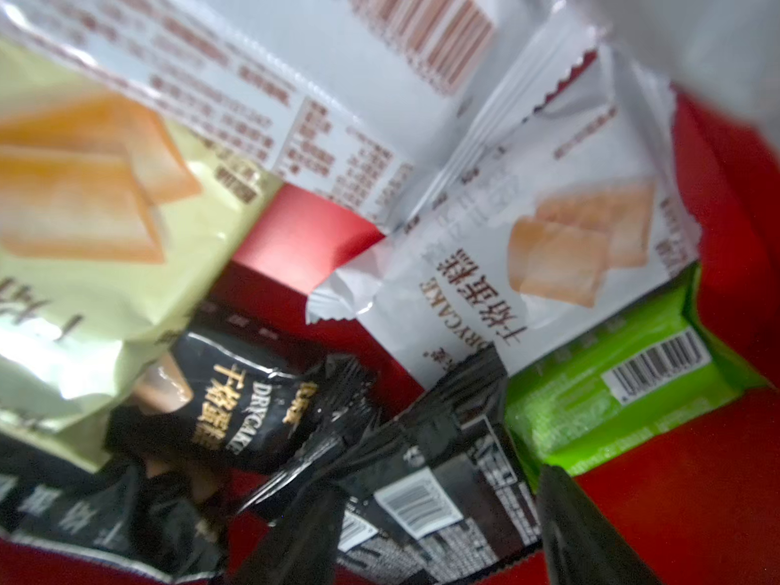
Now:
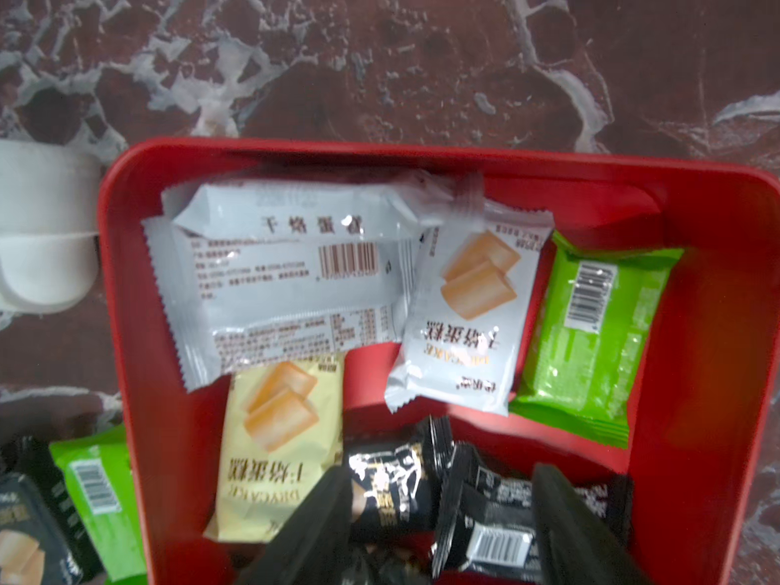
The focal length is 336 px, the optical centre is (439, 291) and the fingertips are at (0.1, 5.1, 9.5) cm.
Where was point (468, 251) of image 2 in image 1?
[602, 198]
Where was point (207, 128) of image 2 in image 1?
out of view
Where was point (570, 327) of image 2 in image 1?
[603, 381]
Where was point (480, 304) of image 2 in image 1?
[544, 282]
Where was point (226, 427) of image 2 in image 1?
out of view
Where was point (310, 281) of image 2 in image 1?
out of view
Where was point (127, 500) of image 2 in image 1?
out of view
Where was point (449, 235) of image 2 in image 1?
[604, 152]
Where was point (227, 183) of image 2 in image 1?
out of view
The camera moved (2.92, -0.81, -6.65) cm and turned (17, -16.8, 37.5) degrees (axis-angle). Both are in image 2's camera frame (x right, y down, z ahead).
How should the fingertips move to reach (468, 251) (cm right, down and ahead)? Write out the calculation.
In image 1: (602, 198)
Lens distortion: small
Without the rotation = (602, 198) rotated by (-17, 16.8, -37.5) degrees = (645, 169)
Parallax in x = 645 - 468 = 177 px
Pixels from centre = 645 - 439 = 206 px
Depth = (focal length * move right - pixels from centre * move ahead) / parallax = (336 * 2.92 - 206 * (-6.65)) / 177 = (981.12 - (-1369.9)) / 177 = 2351.02 / 177 = 13.3 cm
Right of the camera = (x - centre x) * depth / focal length = (468 - 439) * 13.3 / 336 = 1.1 cm
Down from the camera = (y - centre y) * depth / focal length = (251 - 291) * 13.3 / 336 = -1.6 cm
From the fingertips = (right, down, depth) - fingertips = (1.1, -1.6, 13.3) - (0.1, 5.1, 9.5) = (1.0, -6.7, 3.8) cm
Between the fingers? no
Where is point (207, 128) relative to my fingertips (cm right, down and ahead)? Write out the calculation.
In image 1: out of view, so can't triangulate
Depth: about 13.8 cm
Right of the camera: about -9.6 cm
Down from the camera: about -6.3 cm
From the fingertips = (right, down, depth) - fingertips = (-9.6, -6.3, 13.8) - (0.1, 5.1, 9.5) = (-9.7, -11.4, 4.3) cm
Between the fingers? no
